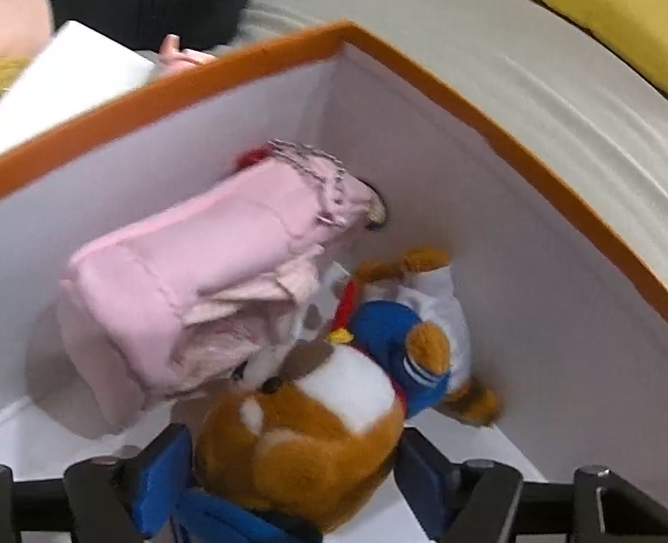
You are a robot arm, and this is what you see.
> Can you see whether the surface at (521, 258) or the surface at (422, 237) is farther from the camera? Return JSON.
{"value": "surface at (422, 237)"}
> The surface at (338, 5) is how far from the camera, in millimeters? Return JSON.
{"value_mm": 469}
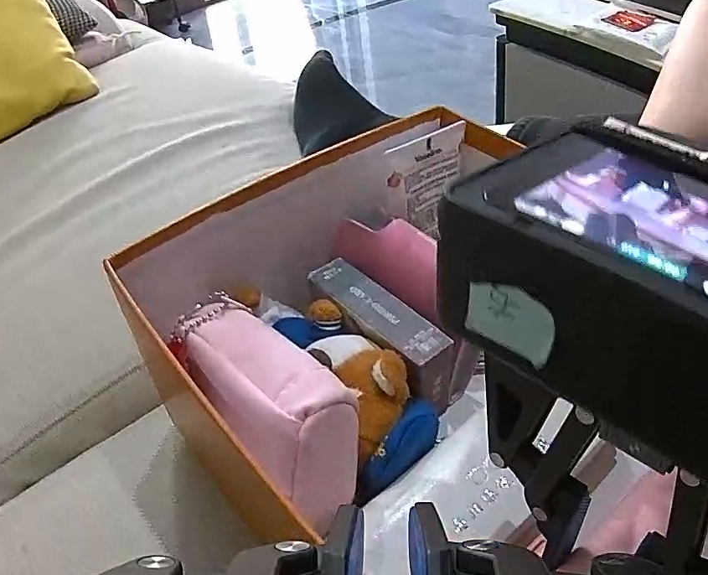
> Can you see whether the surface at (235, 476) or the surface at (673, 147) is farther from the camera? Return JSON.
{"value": "surface at (235, 476)"}
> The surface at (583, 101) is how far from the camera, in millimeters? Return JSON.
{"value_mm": 838}
